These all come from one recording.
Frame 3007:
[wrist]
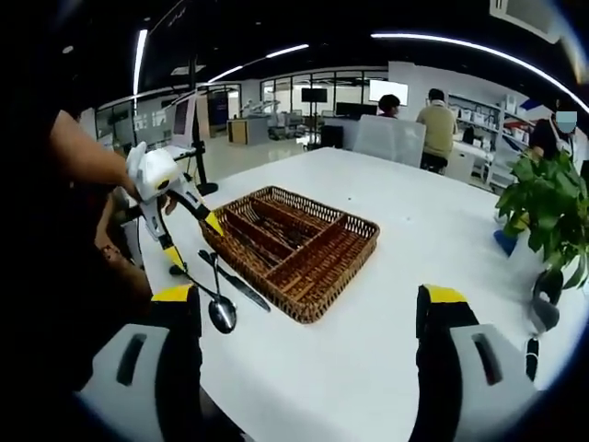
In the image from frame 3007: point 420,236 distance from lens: 17 in
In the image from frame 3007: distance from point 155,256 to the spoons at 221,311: 10 in
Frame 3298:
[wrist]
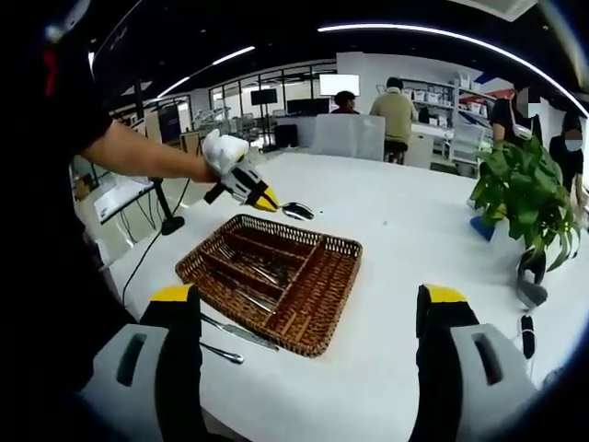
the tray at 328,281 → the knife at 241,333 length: 8 in
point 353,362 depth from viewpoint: 9 in
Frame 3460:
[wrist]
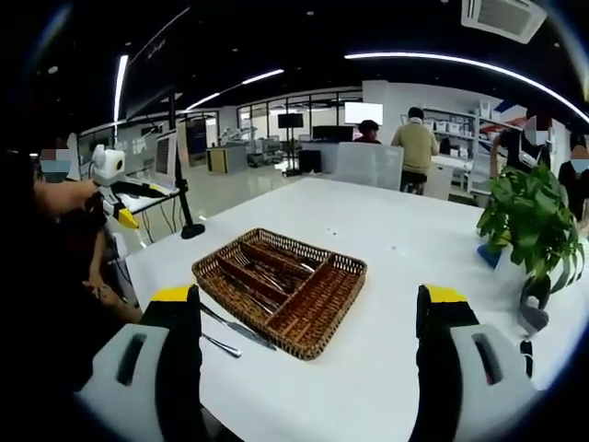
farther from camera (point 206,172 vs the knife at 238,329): Point 206,172
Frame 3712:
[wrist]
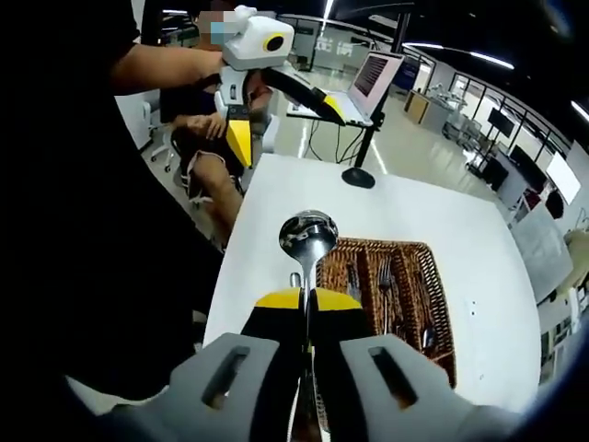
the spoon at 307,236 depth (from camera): 6 in
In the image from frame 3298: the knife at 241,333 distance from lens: 11 in
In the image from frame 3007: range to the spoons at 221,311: 10 in
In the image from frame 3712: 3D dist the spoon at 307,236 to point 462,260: 21 in
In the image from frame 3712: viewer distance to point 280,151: 81 in
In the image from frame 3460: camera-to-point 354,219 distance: 29 in
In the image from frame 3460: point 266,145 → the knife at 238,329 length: 221 in
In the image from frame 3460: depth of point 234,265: 17 in
